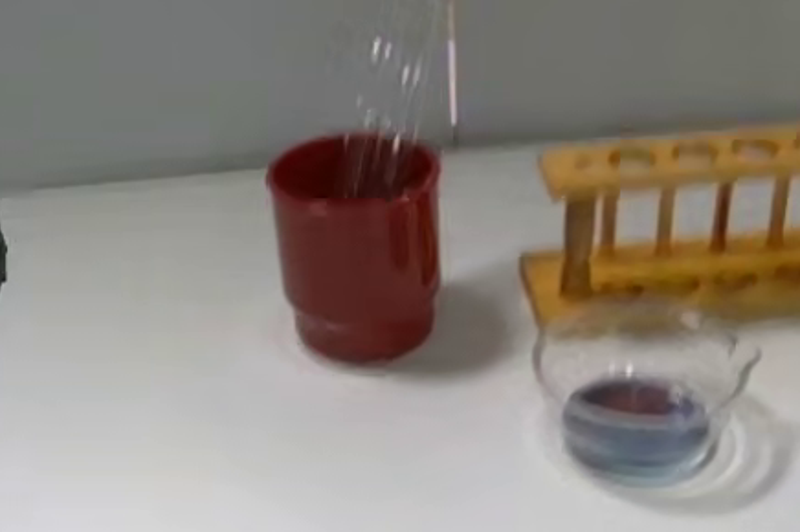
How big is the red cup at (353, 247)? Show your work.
Actual span ≈ 11.1 cm
Endpoints: (353, 136), (353, 362)
Apparent span = 362 - 136 = 226 px
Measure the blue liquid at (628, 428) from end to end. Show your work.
Actual span ≈ 6.1 cm
Endpoints: (564, 428), (711, 428)
Apparent span = 711 - 564 = 147 px
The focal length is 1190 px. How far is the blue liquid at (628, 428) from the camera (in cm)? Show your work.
Distance = focal length * actual span / apparent span = 1190 * 6.1 / 147 = 49.4 cm
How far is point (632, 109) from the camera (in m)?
0.77
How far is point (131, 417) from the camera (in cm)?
53.9
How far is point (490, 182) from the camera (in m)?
0.70
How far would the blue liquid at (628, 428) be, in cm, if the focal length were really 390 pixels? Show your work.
Distance = focal length * actual span / apparent span = 390 * 6.1 / 147 = 16.2 cm
